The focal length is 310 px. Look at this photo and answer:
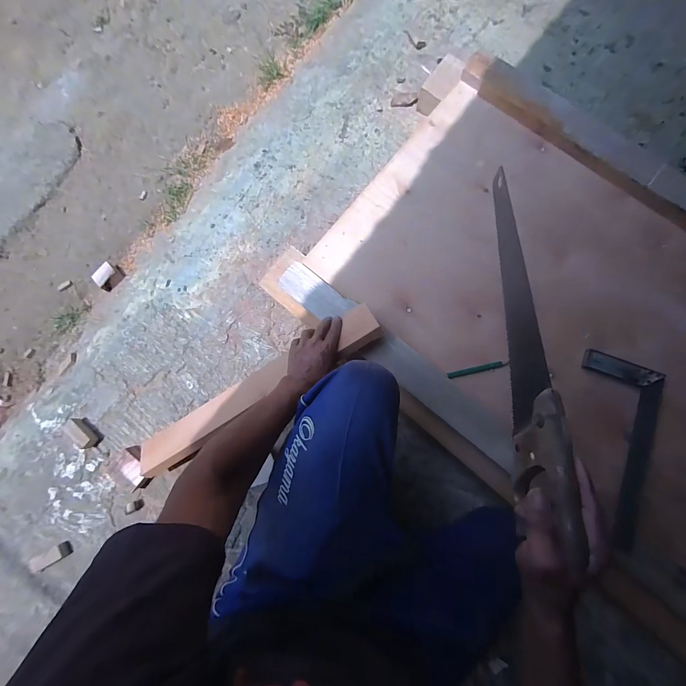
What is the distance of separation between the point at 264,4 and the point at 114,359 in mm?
1223

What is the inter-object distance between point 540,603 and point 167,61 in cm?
158.9

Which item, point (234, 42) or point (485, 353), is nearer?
point (485, 353)

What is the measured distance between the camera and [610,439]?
637 millimetres

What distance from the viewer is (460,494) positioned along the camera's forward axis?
690mm

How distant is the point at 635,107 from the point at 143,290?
133.6cm

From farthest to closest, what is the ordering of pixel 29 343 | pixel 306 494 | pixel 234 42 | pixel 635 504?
pixel 234 42
pixel 29 343
pixel 635 504
pixel 306 494

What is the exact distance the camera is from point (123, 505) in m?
0.70

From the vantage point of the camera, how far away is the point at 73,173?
0.96 meters

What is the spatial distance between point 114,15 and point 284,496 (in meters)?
1.70

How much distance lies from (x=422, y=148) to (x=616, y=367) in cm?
64.3

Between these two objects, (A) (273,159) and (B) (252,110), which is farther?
(B) (252,110)

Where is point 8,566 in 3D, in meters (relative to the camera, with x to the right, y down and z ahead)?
(-0.760, 0.509, 0.696)

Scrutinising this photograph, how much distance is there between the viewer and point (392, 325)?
684 millimetres

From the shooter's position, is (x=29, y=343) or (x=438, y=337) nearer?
(x=438, y=337)

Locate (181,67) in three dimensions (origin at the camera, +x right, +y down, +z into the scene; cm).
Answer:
(-52.0, -88.7, 103.7)

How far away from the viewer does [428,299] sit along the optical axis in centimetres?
71.1

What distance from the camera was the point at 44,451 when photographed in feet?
2.43

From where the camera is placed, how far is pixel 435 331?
69.0 cm

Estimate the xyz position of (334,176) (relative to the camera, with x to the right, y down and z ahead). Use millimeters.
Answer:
(-20, -428, 824)

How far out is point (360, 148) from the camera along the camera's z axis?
2.732 feet

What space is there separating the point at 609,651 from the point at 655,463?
40.4 centimetres

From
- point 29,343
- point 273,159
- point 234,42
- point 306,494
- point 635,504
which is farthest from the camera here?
point 234,42
